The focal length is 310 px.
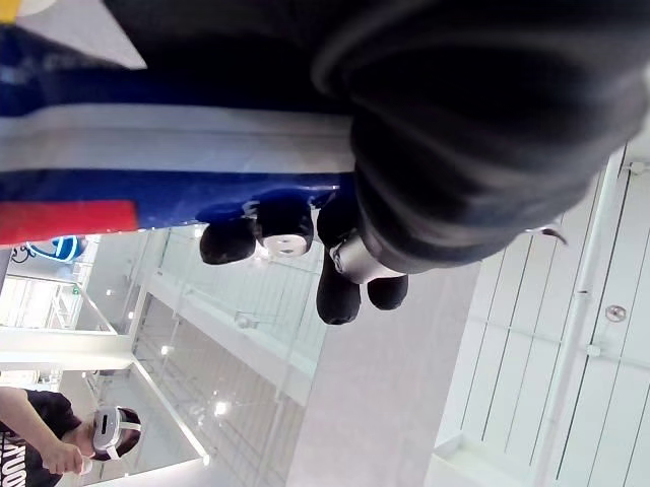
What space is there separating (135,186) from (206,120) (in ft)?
0.07

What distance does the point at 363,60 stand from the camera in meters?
0.06

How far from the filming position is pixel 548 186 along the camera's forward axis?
6.0 cm

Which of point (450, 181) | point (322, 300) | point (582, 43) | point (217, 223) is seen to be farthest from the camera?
point (322, 300)

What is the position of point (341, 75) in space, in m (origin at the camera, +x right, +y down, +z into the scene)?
(0.002, -0.037, 0.062)

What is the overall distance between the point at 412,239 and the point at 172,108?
61 millimetres

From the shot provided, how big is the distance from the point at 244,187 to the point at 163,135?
0.02 metres

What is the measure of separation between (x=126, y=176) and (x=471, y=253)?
8.2 centimetres

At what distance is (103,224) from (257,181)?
0.120 feet

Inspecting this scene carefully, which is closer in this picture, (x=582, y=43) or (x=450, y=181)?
(x=582, y=43)

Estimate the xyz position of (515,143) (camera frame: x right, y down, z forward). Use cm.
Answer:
(3.1, -1.9, 5.1)

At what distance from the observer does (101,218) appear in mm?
69

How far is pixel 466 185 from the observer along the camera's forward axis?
0.06 metres

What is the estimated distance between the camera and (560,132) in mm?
49

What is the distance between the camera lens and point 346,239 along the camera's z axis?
0.352ft

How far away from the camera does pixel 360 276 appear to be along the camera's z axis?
120mm

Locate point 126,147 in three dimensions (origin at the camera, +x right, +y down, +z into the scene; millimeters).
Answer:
(-41, -22, 61)

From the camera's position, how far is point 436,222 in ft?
0.24

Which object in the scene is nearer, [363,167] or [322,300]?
[363,167]

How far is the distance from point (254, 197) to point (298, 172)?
0.043 ft

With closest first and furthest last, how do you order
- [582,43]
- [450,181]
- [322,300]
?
1. [582,43]
2. [450,181]
3. [322,300]

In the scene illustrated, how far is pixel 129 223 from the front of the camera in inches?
2.86
